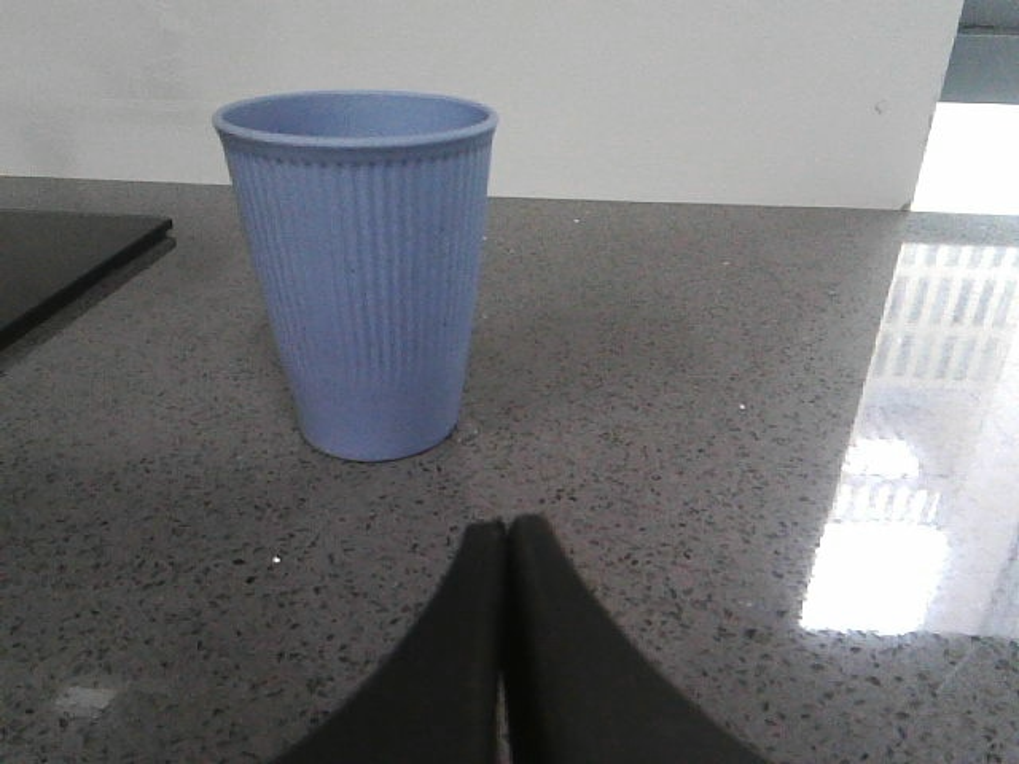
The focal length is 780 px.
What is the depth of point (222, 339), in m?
0.345
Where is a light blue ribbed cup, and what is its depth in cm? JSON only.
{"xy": [366, 272], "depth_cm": 22.1}
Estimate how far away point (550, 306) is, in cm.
38.7
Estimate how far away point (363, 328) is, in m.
0.232
